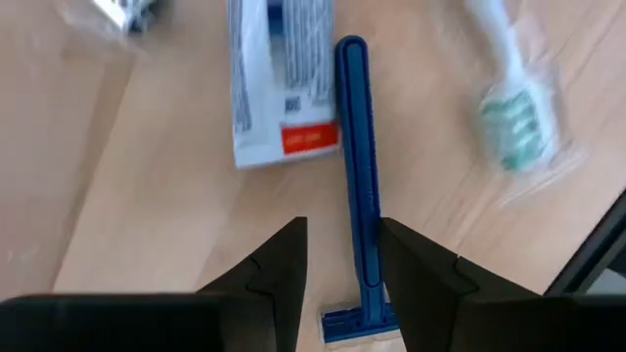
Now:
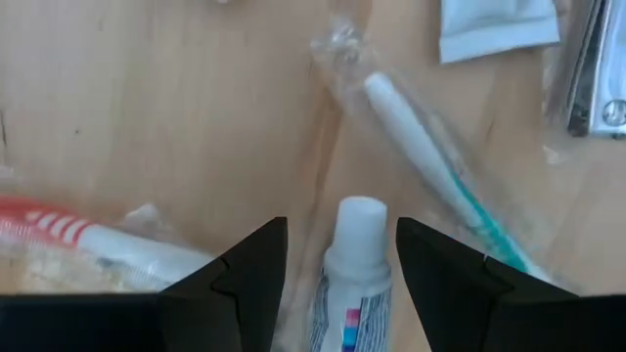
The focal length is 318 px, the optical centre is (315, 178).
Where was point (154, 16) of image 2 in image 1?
out of view
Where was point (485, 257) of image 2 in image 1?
on the gripper
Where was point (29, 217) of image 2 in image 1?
out of view
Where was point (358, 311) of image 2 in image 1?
out of view
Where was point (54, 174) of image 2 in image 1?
out of view
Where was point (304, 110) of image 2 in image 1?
out of view
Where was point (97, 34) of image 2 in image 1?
out of view
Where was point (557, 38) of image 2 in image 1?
out of view
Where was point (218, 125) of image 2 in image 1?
out of view
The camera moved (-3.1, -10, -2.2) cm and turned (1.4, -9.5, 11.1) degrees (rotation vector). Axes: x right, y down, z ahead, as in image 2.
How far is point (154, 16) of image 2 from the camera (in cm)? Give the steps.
Match in image 1: out of view, so can't triangulate
Estimated depth ~ 9.6 cm
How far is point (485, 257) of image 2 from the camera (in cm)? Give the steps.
Match in image 1: it moves with the camera, so can't triangulate
Estimated depth ~ 7.3 cm
